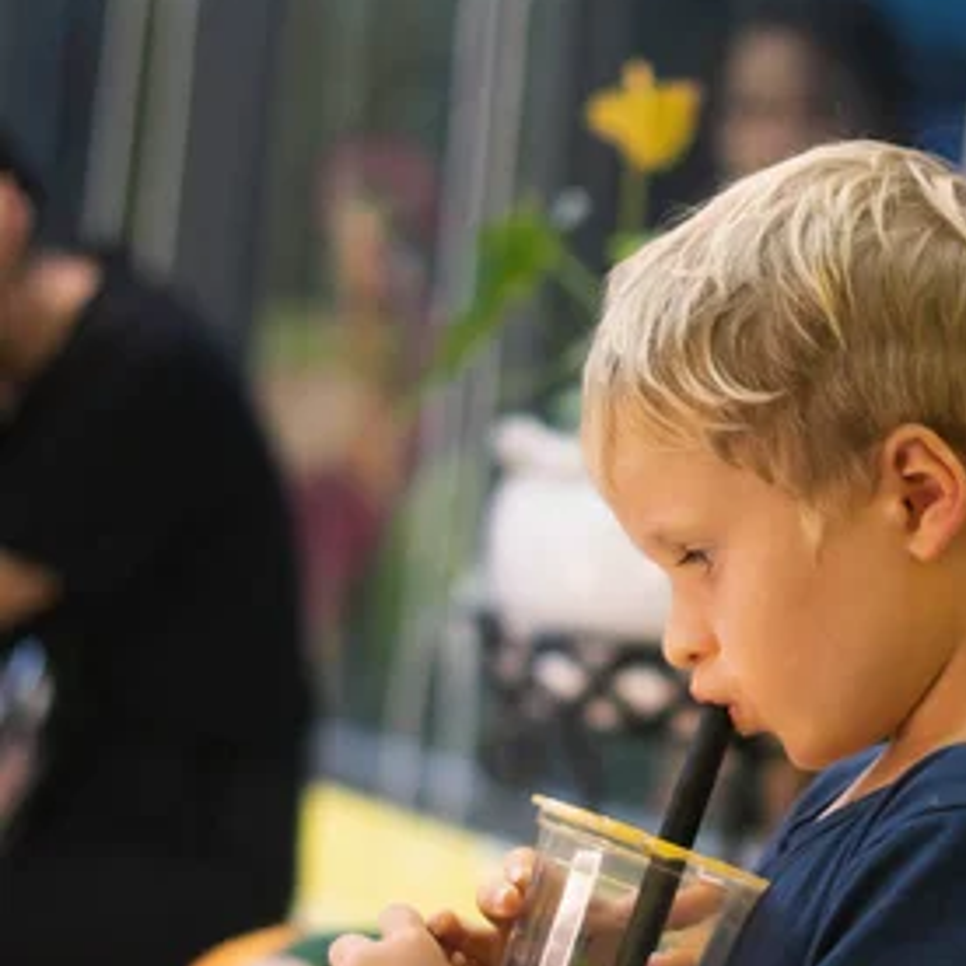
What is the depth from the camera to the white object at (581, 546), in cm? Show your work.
Opposite edges: (533, 417), (533, 638)
True span across the line of sight ≈ 13.8 cm
Span in pixels = 638 - 417 = 221 px
Focal length ≈ 5230 px
Depth = focal length * true span / span in pixels = 5230 * 13.8 / 221 = 326.6 cm
